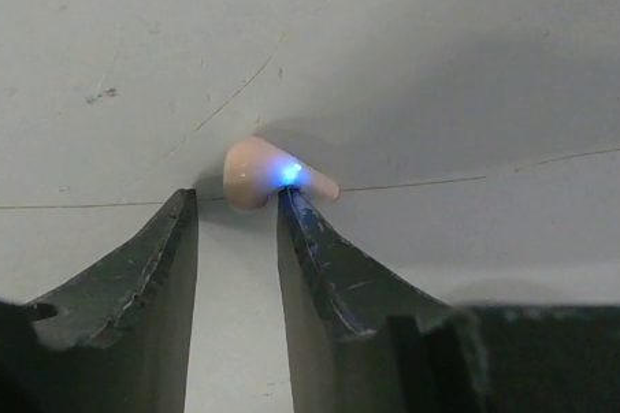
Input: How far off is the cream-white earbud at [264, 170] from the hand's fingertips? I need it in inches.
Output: 0.4
